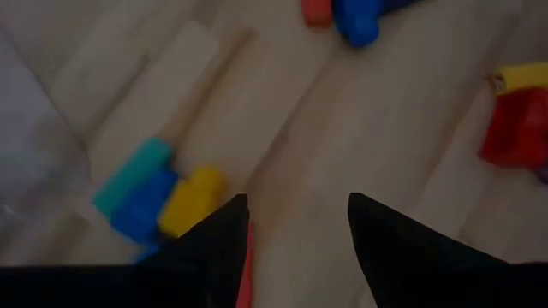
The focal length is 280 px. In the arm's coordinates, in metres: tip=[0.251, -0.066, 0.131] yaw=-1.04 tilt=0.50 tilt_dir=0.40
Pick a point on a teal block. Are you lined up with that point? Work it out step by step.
Teal block: at (151, 157)
Going straight down, the gripper lands at: (276, 201)
Gap right in the picture ≈ -0.107 m
Gap up in the picture ≈ 0.036 m
Picture right, in the arm's axes = (cos(yaw), sin(yaw)) = (cos(-1.04), sin(-1.04)) = (0.506, -0.862)
Picture up, in the arm's axes = (-sin(yaw), cos(yaw)) = (0.862, 0.506)
Move = gap right × picture right + gap up × picture up = -0.107 × (0.506, -0.862) + 0.036 × (0.862, 0.506) = (-0.023, 0.110) m
New position = tip + move = (0.251, -0.066) + (-0.023, 0.110) = (0.228, 0.044) m
Distance to move = √((-0.023)² + 0.110²) = 0.112 m
Lined up (within 0.02 m)? 0.112 ≥ 0.02, so no
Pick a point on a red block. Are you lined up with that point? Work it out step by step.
Red block: at (515, 145)
Going straight down, the gripper lands at: (276, 201)
Gap right in the picture ≈ 0.199 m
Gap up in the picture ≈ 0.047 m
Picture right, in the arm's axes = (cos(yaw), sin(yaw)) = (cos(-1.04), sin(-1.04)) = (0.506, -0.862)
Picture up, in the arm's axes = (-sin(yaw), cos(yaw)) = (0.862, 0.506)
Move = gap right × picture right + gap up × picture up = 0.199 × (0.506, -0.862) + 0.047 × (0.862, 0.506) = (0.141, -0.148) m
New position = tip + move = (0.251, -0.066) + (0.141, -0.148) = (0.392, -0.214) m
Distance to move = √(0.141² + (-0.148)²) = 0.204 m
Lined up (within 0.02 m)? 0.204 ≥ 0.02, so no
